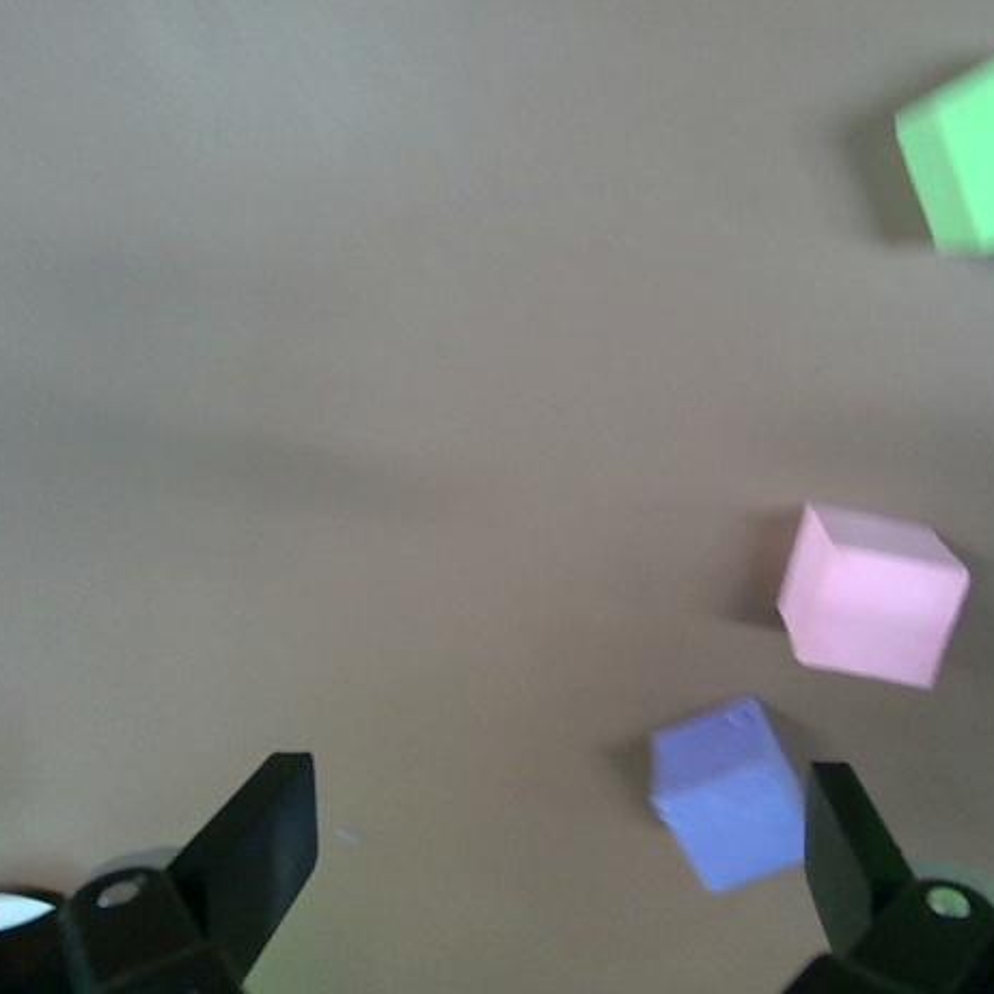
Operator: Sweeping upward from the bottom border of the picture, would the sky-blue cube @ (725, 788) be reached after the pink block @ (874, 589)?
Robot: no
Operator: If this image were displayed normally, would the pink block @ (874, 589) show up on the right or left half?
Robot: right
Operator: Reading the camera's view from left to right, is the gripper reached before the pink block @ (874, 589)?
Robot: yes
